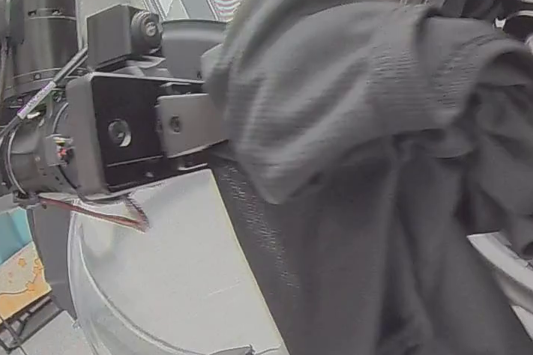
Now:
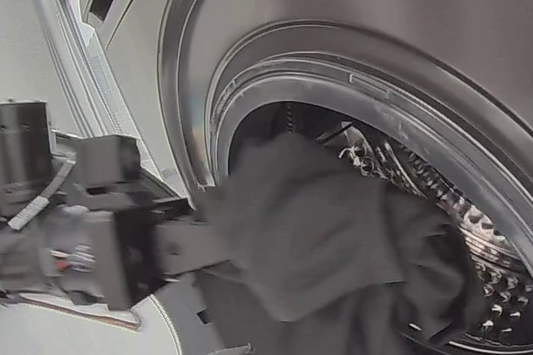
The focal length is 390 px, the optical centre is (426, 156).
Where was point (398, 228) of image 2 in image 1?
moved
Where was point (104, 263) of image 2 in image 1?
moved
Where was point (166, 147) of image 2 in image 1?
hidden
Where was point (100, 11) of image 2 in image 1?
out of view
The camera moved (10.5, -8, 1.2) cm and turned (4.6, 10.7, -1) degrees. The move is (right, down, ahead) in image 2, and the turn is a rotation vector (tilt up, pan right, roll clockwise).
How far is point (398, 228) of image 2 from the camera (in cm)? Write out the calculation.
Match in image 1: it moved, so can't triangulate
Depth ≈ 16.8 cm
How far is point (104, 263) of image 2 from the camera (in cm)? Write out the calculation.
Match in image 1: it moved, so can't triangulate
Depth ≈ 15.4 cm
